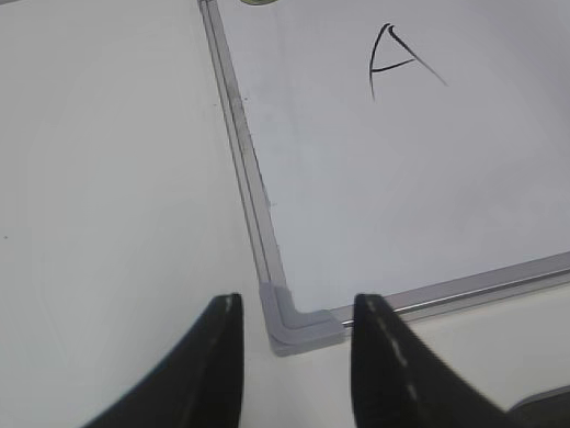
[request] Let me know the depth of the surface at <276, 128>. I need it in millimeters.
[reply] Maybe 462 mm.
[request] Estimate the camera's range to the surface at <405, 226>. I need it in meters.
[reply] About 0.393 m from the camera.
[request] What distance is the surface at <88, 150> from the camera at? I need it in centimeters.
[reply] About 47.7 cm.
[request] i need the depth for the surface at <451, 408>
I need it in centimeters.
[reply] Somewhere near 7.7 cm.
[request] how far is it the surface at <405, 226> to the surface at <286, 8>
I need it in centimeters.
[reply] They're about 29.3 cm apart.
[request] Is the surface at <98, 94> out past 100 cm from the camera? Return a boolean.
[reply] False
